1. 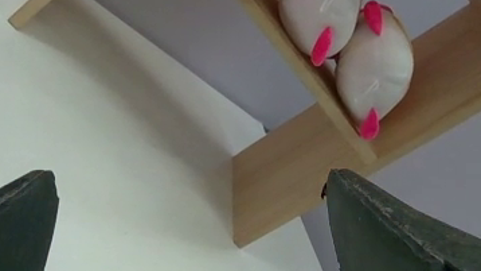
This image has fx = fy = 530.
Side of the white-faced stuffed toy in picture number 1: right.
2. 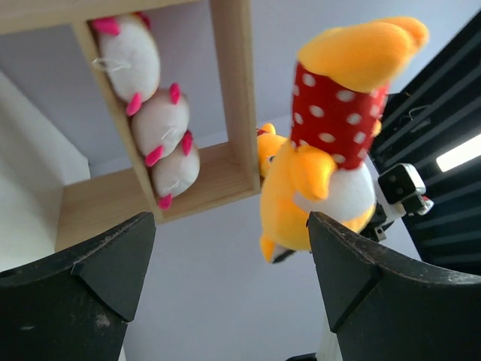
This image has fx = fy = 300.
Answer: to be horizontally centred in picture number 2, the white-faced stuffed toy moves right.
